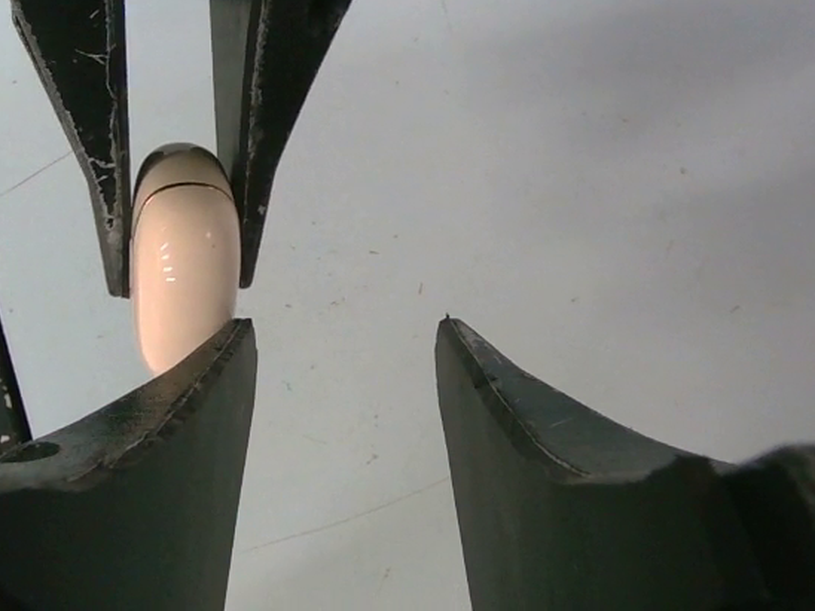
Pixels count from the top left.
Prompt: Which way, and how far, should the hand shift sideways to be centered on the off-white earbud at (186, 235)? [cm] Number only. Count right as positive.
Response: -3.2

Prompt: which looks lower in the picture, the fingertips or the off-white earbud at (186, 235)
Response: the fingertips

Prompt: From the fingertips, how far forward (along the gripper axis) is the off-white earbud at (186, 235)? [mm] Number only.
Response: 5

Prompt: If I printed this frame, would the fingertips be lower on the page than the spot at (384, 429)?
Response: no

